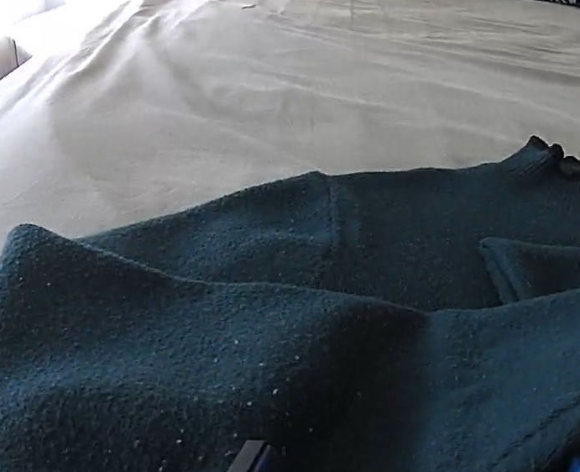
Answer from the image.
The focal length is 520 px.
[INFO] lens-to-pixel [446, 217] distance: 24.4 centimeters.
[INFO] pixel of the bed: [331, 83]
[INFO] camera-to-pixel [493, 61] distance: 53.7 centimeters.
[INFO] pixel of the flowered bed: No flowered bed in this image.
